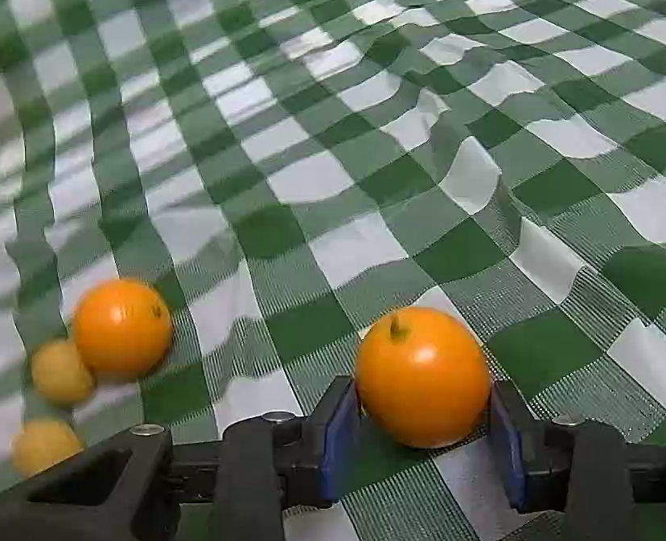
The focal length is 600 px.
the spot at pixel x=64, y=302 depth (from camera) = 0.27 meters
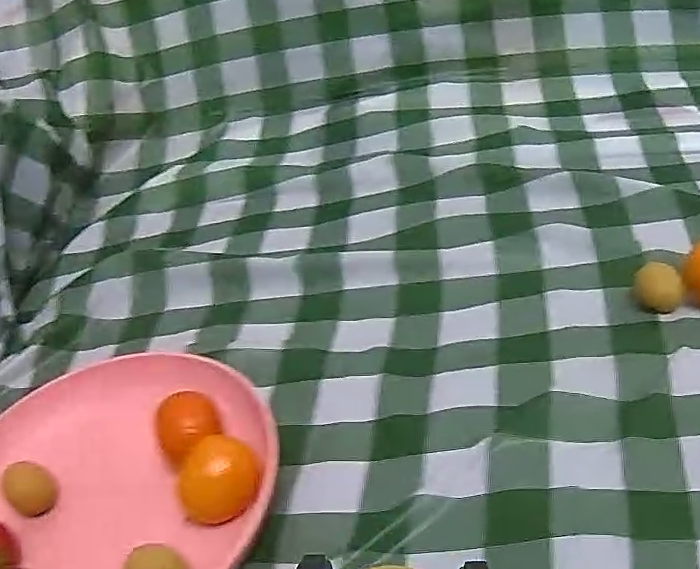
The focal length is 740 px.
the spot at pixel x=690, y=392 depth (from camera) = 0.32 meters
